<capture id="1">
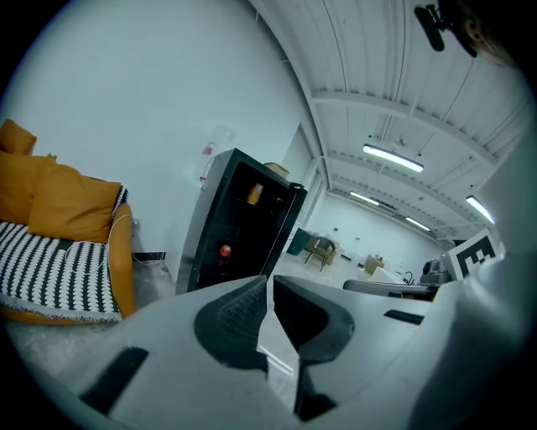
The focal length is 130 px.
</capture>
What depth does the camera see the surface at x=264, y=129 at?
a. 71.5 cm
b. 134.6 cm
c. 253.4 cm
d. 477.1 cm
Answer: b.
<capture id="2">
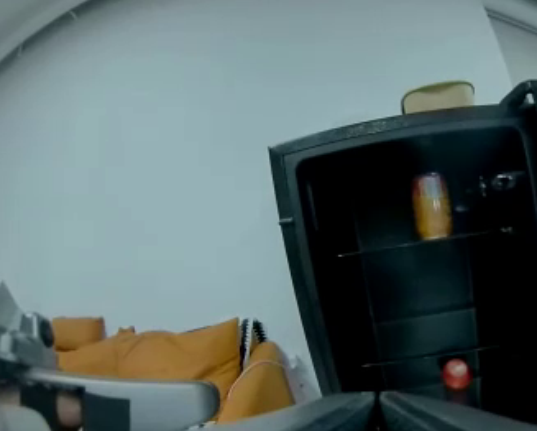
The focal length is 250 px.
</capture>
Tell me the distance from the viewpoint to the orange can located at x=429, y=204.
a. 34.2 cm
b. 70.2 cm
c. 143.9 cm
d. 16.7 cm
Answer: a.
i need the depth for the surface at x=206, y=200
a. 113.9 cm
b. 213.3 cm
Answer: a.
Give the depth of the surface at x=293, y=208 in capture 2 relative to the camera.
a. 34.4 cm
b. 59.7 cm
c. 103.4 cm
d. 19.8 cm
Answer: a.
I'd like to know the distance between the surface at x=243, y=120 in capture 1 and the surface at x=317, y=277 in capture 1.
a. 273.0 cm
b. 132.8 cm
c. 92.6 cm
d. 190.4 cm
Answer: a.
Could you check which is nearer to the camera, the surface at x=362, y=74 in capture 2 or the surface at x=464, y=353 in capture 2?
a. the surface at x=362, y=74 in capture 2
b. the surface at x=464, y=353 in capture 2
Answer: b.
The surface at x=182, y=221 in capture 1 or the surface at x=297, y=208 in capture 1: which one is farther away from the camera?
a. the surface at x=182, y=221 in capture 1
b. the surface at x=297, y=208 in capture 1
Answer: a.
